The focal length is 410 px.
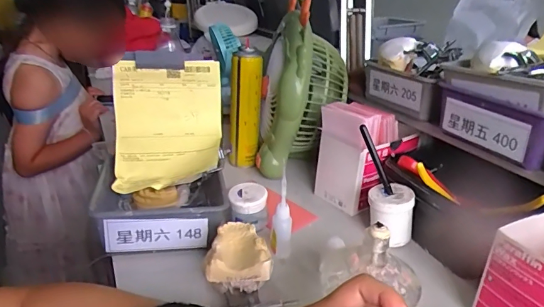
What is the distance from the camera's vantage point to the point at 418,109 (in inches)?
23.30

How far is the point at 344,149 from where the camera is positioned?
1.893 feet

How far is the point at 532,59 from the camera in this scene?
47.7 cm

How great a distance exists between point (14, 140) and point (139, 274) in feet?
1.975

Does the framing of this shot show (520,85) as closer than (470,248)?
Yes

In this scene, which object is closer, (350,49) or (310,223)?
(310,223)

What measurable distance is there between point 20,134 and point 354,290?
87.5cm

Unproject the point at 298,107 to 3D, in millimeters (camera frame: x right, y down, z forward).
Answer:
(40, -70, 623)

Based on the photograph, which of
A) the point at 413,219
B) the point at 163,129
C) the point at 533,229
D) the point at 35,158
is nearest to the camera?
the point at 533,229

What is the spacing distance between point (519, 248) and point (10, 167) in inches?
39.16

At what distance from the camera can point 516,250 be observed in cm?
37.0

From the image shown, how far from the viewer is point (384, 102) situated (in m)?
0.660

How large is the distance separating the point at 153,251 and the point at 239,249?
116mm

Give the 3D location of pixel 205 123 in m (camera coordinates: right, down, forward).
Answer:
(-0.100, -0.045, 0.605)

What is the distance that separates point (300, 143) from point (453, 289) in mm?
331

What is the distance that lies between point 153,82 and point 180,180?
156mm

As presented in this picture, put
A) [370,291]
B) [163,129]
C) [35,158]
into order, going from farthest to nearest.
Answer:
[35,158]
[163,129]
[370,291]

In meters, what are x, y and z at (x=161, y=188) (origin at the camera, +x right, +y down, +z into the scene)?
(-0.148, 0.047, 0.543)

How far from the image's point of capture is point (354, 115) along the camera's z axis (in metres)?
0.557

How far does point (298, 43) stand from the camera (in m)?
0.624

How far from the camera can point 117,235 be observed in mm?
458

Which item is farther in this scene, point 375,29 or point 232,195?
point 375,29

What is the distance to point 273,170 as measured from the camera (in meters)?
0.677
